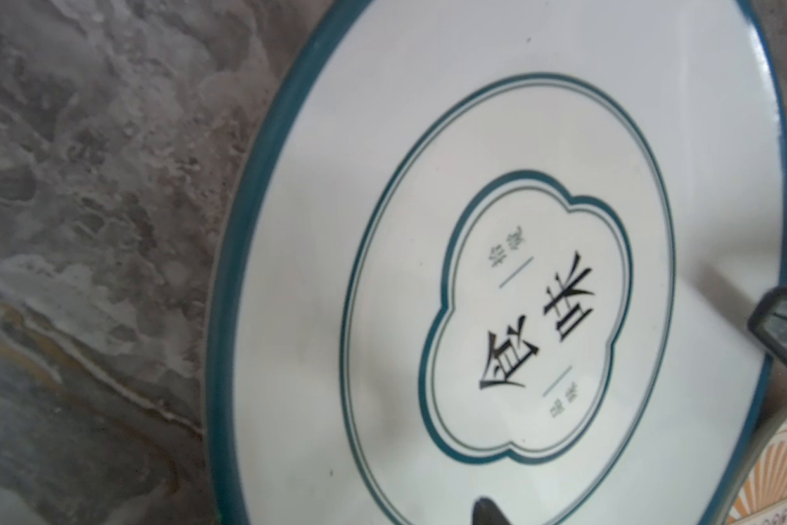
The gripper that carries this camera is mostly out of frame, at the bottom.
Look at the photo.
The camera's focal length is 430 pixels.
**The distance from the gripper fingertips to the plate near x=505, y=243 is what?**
I'd put it at 0.073 m.

